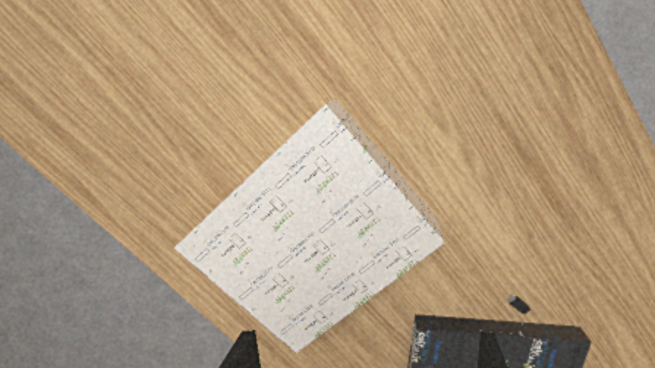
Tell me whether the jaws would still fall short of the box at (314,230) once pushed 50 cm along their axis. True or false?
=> False
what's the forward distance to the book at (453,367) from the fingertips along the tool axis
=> Around 27.8 cm
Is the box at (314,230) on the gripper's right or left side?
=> Left
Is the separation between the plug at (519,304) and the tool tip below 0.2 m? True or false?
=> False
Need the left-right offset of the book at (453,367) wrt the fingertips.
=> 7.8 cm to the right
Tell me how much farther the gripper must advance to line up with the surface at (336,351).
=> Around 30.5 cm
